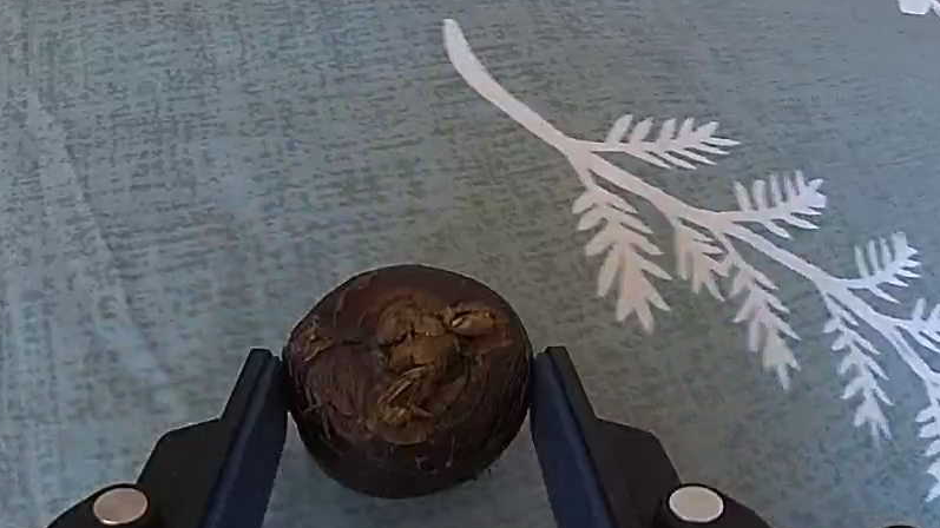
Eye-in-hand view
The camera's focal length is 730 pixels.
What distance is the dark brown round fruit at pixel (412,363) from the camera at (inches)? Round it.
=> 4 inches
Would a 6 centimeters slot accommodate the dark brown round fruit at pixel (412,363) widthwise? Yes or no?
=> yes
